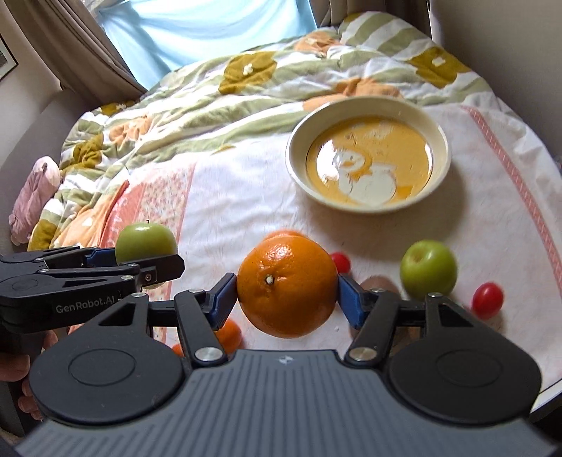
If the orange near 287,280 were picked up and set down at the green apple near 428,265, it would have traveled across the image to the right.
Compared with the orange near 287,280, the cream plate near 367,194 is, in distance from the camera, farther.
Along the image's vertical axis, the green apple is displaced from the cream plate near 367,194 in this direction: down.
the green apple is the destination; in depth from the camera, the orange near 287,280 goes farther
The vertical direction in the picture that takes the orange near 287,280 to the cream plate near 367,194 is up.
